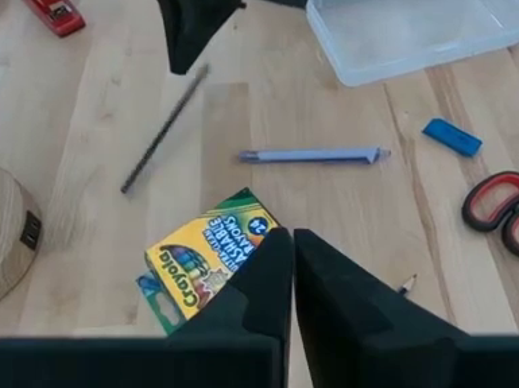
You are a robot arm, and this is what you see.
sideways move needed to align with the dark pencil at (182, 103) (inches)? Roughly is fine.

3 in to the left

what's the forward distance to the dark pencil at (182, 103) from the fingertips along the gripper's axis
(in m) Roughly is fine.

0.36 m

